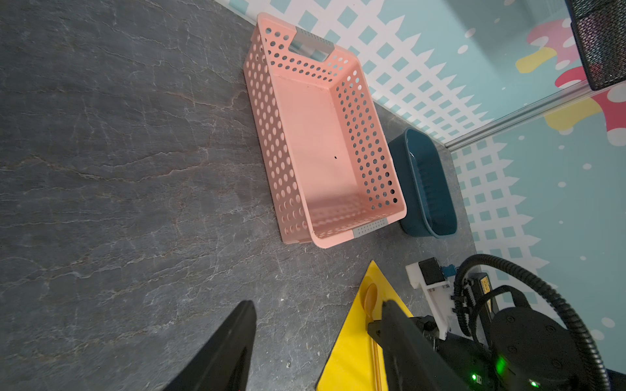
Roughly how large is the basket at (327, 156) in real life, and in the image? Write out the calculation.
Real size ≈ 29.7 cm
Edge pixels: (286, 23), (349, 239)
Apparent size = √((349 - 286)² + (239 - 23)²) = 225 px
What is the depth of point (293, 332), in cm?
28.0
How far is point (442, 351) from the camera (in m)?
0.271
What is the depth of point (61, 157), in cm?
19.8
